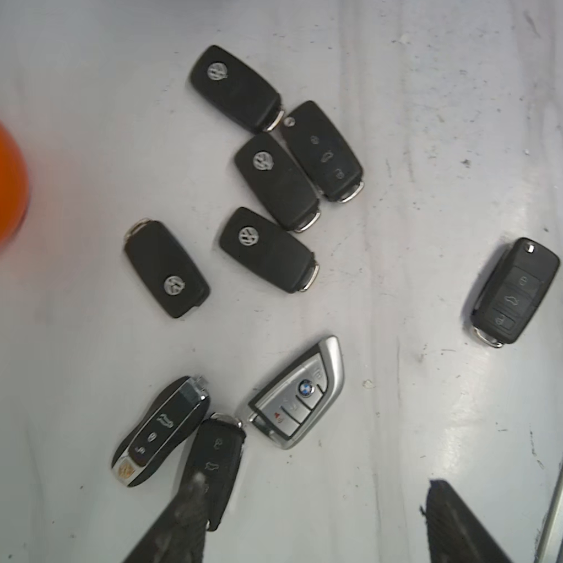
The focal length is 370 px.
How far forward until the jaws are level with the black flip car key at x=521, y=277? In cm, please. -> 15.1 centimeters.
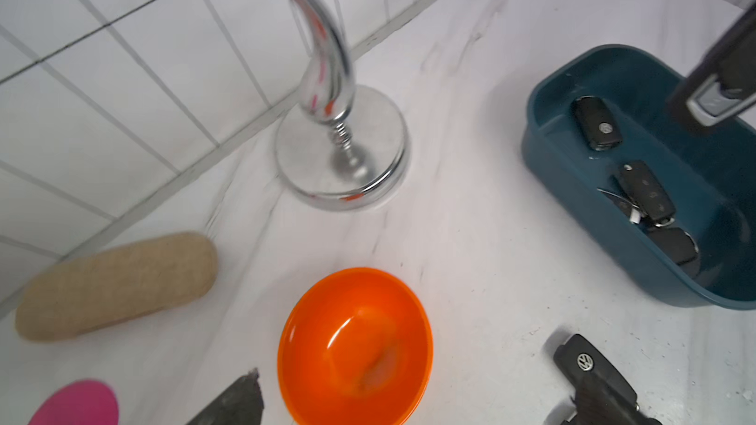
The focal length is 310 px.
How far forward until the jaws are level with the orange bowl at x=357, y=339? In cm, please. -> 12.8 centimeters.
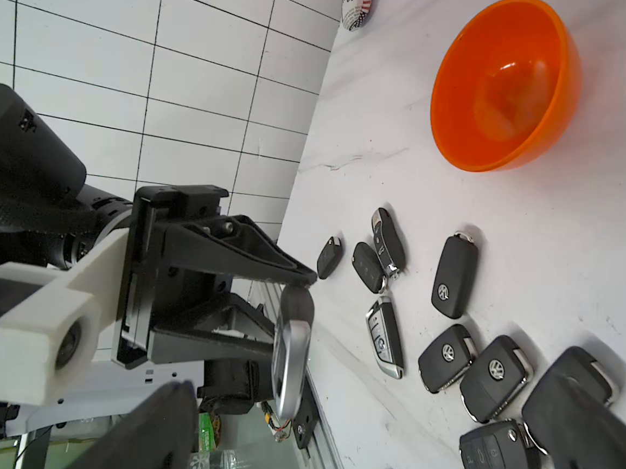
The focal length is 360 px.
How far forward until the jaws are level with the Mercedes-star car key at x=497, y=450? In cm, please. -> 9.3 centimeters.
